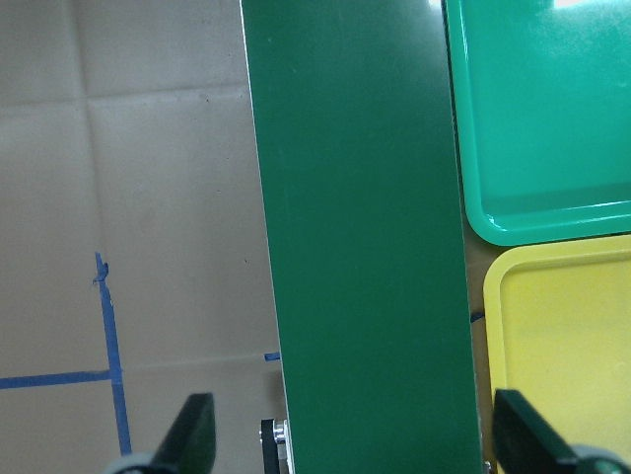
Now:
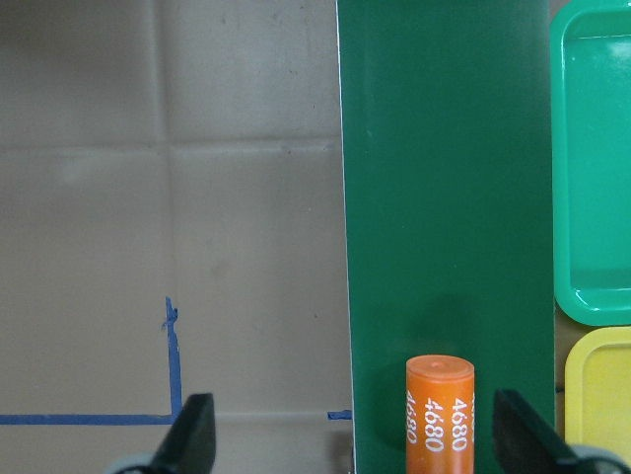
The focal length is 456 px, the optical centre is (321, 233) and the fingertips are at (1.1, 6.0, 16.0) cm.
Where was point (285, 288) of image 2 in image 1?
[214, 235]
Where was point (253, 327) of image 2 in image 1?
[185, 276]
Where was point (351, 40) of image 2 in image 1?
out of view
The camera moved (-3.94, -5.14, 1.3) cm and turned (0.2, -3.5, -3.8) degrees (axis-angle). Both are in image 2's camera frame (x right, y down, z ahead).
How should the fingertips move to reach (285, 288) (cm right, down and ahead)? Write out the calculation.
Match in image 1: (214, 235)
Lens distortion: small
Corrected for the turn = (214, 235) rotated by (-0.2, 3.5, 3.8) degrees = (243, 230)
Parallax in y = 230 - 288 = -58 px
Pixels from centre = 230 - 233 = -3 px
Depth = (focal length * move down - pixels from centre * move ahead) / parallax = (456 * (-5.14) - (-3) * 1.3) / (-58) = (-2343.84 - (-3.9)) / (-58) = -2339.94 / (-58) = 40.3 cm
Right of the camera = (x - centre x) * depth / focal length = (285 - 321) * 40.3 / 456 = -3.2 cm
Down from the camera = (y - centre y) * depth / focal length = (288 - 233) * 40.3 / 456 = 4.9 cm
Offset = (right, down, depth) - fingertips = (-3.2, 4.9, 40.3) - (1.1, 6.0, 16.0) = (-4.3, -1.1, 24.3) cm
Is that point where the fingertips would close? no
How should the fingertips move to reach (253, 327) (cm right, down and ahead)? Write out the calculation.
Match in image 1: (185, 276)
Lens distortion: small
Corrected for the turn = (185, 276) rotated by (-0.2, 3.5, 3.8) degrees = (212, 269)
Parallax in y = 269 - 327 = -58 px
Pixels from centre = 269 - 233 = 36 px
Depth = (focal length * move down - pixels from centre * move ahead) / parallax = (456 * (-5.14) - 36 * 1.3) / (-58) = (-2343.84 - 46.8) / (-58) = -2390.64 / (-58) = 41.2 cm
Right of the camera = (x - centre x) * depth / focal length = (253 - 321) * 41.2 / 456 = -6.1 cm
Down from the camera = (y - centre y) * depth / focal length = (327 - 233) * 41.2 / 456 = 8.5 cm
Offset = (right, down, depth) - fingertips = (-6.1, 8.5, 41.2) - (1.1, 6.0, 16.0) = (-7.2, 2.5, 25.2) cm
Is that point where the fingertips would close? no
